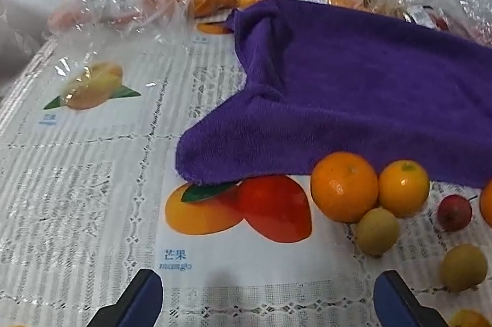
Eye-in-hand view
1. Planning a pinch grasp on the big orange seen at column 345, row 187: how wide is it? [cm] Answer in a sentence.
The real-world width of the big orange seen at column 345, row 187 is close to 3.9 centimeters.
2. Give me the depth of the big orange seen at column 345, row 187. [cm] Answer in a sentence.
The camera depth at the big orange seen at column 345, row 187 is 17.3 centimeters.
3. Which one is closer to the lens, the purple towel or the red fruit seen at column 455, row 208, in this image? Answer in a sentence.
Between the purple towel and the red fruit seen at column 455, row 208, the one that comes first in depth is the red fruit.
